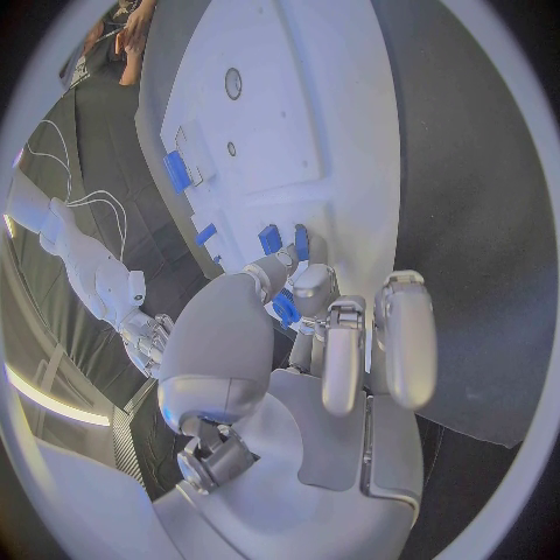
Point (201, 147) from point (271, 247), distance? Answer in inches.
The distance is about 5.5 inches.
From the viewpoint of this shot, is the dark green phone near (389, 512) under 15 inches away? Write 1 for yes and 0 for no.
I can't answer that: there isn't a dark green phone in the photo.
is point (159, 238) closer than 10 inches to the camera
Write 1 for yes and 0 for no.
0
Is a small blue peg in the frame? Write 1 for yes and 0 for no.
1
